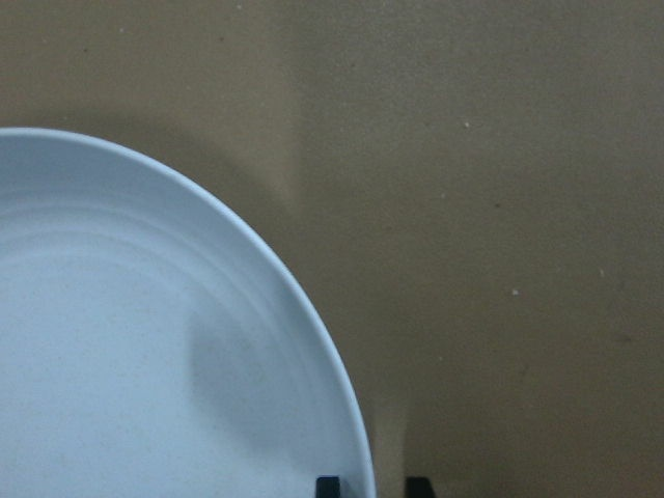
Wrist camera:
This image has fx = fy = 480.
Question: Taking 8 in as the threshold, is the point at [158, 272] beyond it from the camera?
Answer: no

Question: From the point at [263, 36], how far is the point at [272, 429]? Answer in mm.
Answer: 134

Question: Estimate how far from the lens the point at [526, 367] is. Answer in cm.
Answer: 15.6

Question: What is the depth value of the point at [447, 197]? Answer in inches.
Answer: 6.3

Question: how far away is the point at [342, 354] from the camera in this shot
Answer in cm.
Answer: 16.4

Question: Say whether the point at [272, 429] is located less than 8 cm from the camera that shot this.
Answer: no

